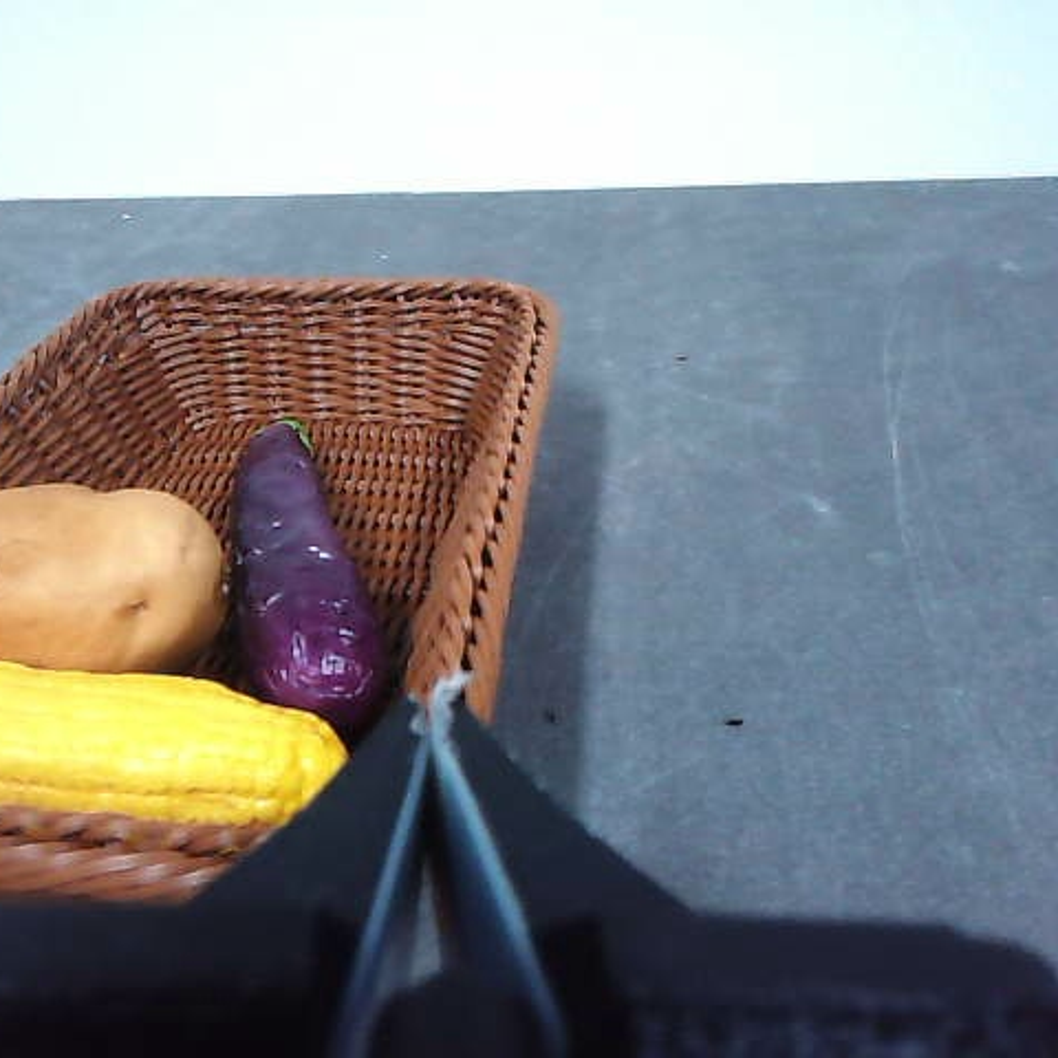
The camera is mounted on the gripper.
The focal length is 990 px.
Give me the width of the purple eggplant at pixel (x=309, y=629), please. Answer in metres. 0.033 m
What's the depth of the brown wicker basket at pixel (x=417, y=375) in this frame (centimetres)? 40.9 cm
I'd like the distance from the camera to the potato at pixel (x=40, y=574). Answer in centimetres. 24.9 cm
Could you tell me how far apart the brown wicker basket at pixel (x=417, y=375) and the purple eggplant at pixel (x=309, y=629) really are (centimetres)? 18.2 cm
